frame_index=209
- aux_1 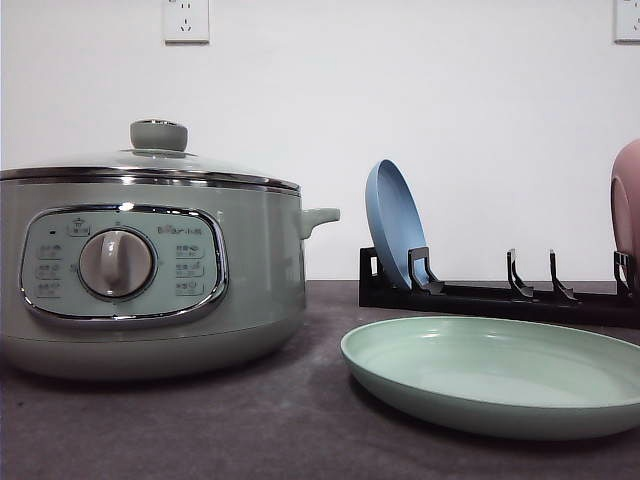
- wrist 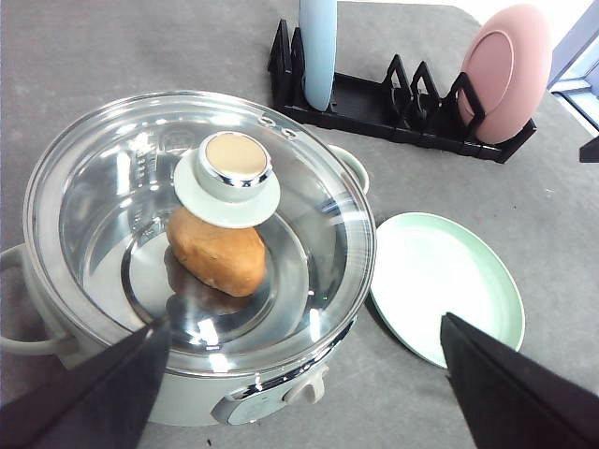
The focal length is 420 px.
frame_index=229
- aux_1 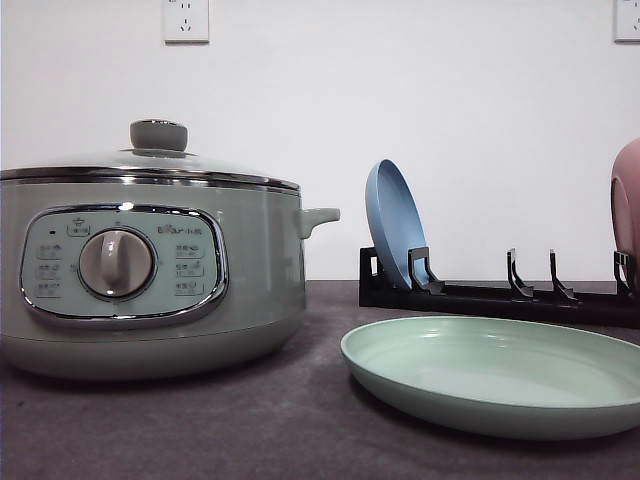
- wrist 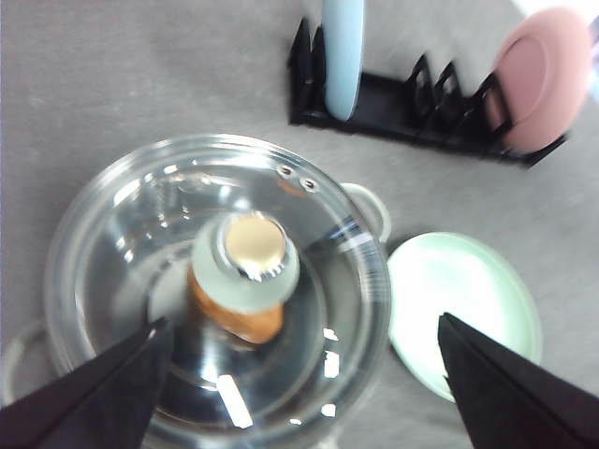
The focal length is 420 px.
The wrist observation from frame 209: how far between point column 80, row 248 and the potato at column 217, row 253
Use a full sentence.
Measured in 3D, the distance from point column 80, row 248 to the potato at column 217, row 253 is 10.3 cm.
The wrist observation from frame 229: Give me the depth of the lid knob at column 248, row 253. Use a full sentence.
The z-distance from the camera to the lid knob at column 248, row 253 is 26.1 cm.
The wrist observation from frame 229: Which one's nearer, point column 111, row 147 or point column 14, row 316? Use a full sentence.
Comparing how far point column 111, row 147 and point column 14, row 316 are from the camera, the nearer is point column 14, row 316.
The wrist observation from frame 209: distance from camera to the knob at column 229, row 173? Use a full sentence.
Judging by eye, the knob at column 229, row 173 is 26.0 cm from the camera.
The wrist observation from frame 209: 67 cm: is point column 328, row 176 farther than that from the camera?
No.
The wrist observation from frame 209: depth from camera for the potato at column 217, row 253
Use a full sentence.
The distance between the lens and the potato at column 217, row 253 is 33.6 cm.
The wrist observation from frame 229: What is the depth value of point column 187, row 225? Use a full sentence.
In camera coordinates, point column 187, row 225 has a depth of 39.9 cm.
